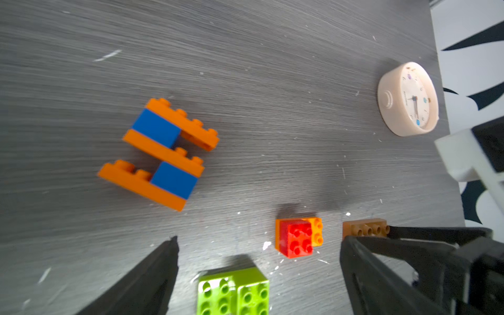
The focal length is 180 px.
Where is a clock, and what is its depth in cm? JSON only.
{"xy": [409, 98], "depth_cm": 32.4}
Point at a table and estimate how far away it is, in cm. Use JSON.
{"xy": [272, 81], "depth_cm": 23.7}
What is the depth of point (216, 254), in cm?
18.1
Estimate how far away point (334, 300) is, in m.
0.23
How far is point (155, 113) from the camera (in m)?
0.14
